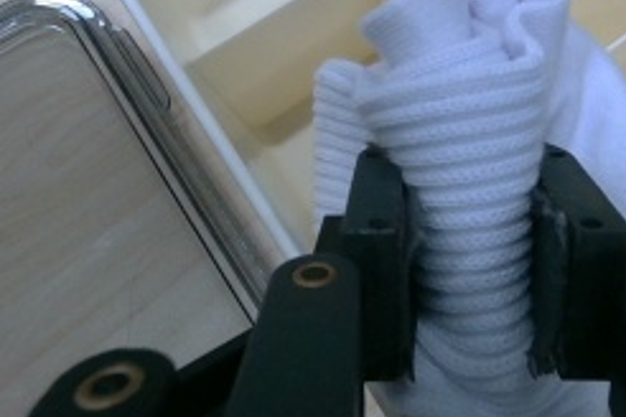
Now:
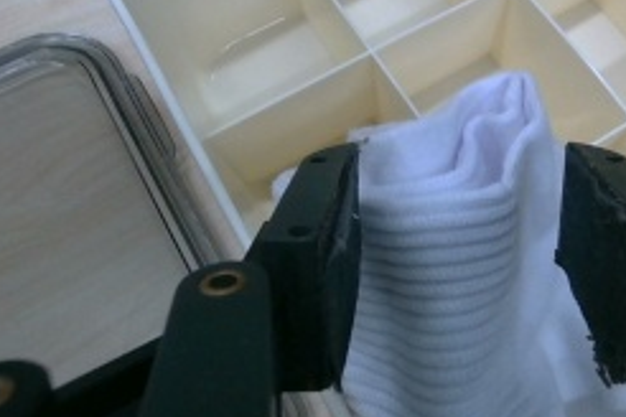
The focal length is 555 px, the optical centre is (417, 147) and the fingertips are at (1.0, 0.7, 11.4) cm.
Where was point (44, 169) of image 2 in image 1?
[35, 134]
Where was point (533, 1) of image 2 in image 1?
out of view
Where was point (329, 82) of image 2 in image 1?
out of view
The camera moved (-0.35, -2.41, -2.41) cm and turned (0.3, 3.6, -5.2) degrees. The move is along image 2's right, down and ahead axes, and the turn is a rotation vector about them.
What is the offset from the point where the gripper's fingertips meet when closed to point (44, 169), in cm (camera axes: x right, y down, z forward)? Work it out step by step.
In image 1: (35, 134)
Lens distortion: small
Without the rotation = (35, 134) rotated by (-0.3, -3.6, 5.2) degrees = (-16, 99)
Parallax in y = 99 − 169 = -70 px
Pixels from centre = 99 − 147 = -48 px
Depth = (focal length × move down − pixels from centre × move ahead) / parallax = (555 × (-2.41) − (-48) × (-2.41)) / (-70) = (-1337.55 − 115.68) / (-70) = -1453.23 / (-70) = 20.8 cm
Right of the camera ≈ -14.1 cm
Down from the camera ≈ 0.8 cm
From the fingertips = (right, down, depth) − fingertips = (-14.1, 0.8, 20.8) − (1.0, 0.7, 11.4) = (-15.1, 0.1, 9.4) cm
Is that point where the fingertips would close? no
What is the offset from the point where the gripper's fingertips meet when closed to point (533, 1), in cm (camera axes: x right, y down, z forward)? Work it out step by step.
In image 1: out of view, so can't triangulate
Depth by eye ≈ 18.7 cm
Right of the camera = (x − centre x) × depth / focal length = (533 − 417) × 18.7 / 555 = 3.9 cm
Down from the camera = (y − centre y) × depth / focal length = (1 − 147) × 18.7 / 555 = -4.9 cm
From the fingertips = (right, down, depth) − fingertips = (3.9, -4.9, 18.7) − (1.0, 0.7, 11.4) = (2.9, -5.6, 7.3) cm
Is that point where the fingertips would close? no
